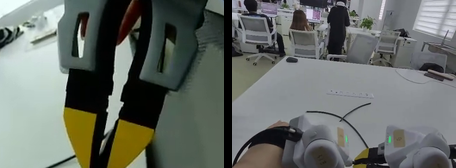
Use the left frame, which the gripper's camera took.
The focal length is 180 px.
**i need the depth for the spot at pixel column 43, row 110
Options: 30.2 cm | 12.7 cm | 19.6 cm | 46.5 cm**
46.5 cm

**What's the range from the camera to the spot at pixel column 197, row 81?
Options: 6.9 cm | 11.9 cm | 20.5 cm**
20.5 cm

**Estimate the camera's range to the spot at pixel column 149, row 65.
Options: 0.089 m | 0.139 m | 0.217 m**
0.089 m

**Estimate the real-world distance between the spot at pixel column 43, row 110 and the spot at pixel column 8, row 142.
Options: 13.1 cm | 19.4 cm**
13.1 cm

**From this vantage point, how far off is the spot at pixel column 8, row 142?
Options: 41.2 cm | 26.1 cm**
41.2 cm

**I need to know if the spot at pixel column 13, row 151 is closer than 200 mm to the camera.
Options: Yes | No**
No

